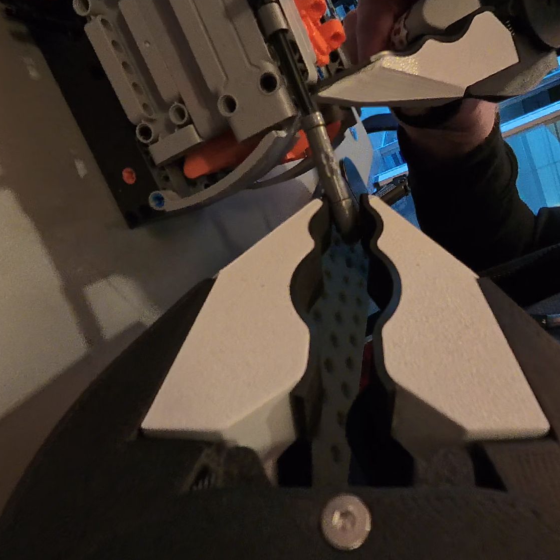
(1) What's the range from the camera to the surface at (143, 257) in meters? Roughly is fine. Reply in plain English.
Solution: Estimated at 0.19 metres.
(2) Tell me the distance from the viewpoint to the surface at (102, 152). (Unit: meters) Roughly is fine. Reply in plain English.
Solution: Approximately 0.18 metres.
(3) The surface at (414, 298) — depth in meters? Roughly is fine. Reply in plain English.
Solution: It's roughly 0.09 metres from the lens.
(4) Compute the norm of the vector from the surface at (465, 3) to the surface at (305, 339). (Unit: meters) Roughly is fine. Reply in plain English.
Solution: 0.18 metres
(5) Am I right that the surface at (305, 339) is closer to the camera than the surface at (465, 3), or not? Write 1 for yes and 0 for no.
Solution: 1
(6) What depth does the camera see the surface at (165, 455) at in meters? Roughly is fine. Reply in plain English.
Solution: The camera is 0.07 metres from the surface at (165, 455).
